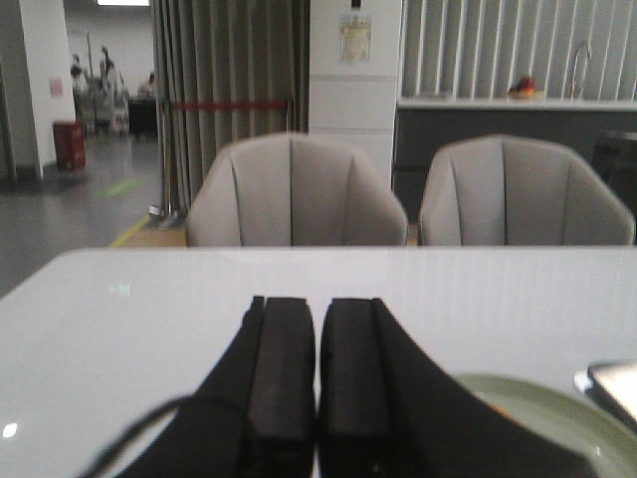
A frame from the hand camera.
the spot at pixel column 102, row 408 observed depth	44cm
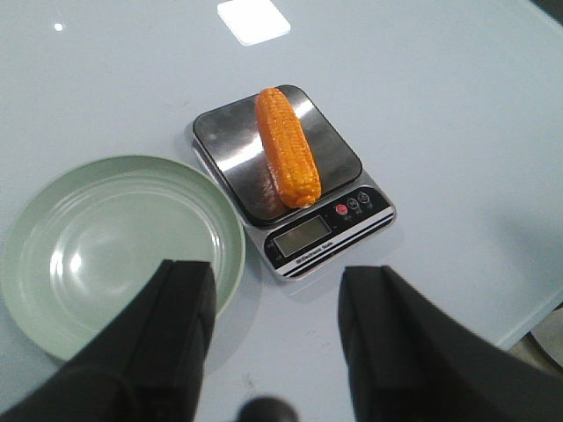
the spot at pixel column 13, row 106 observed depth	47cm
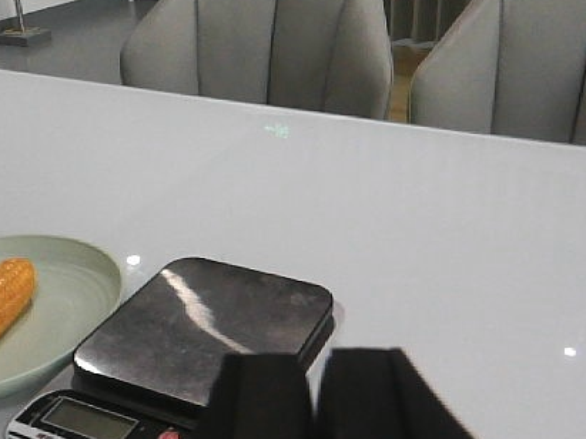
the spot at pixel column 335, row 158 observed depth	81cm
